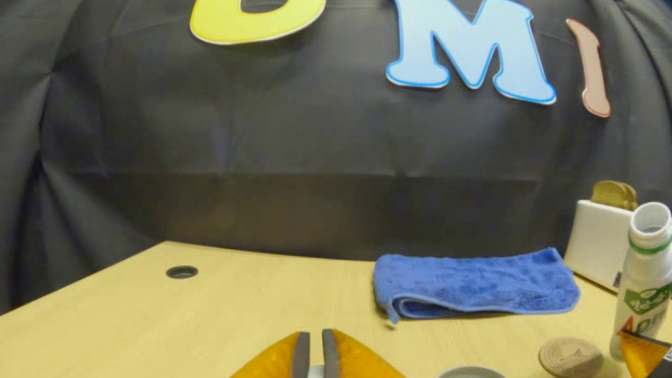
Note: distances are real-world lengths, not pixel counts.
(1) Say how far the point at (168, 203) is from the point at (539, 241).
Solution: Approx. 0.877 m.
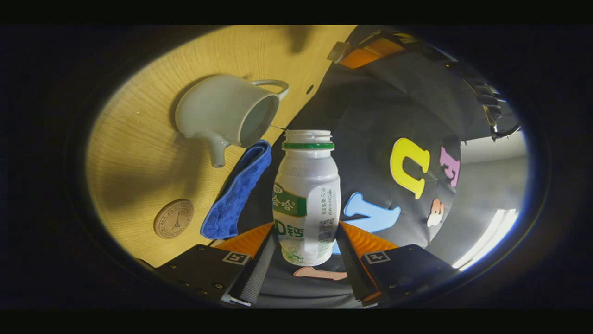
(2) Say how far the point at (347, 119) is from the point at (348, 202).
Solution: Approx. 0.354 m.
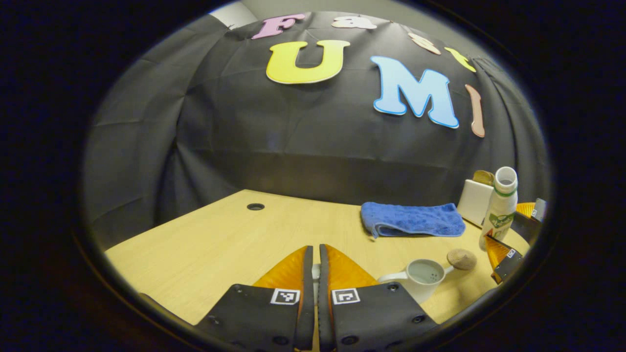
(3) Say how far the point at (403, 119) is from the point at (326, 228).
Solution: Approx. 0.522 m.
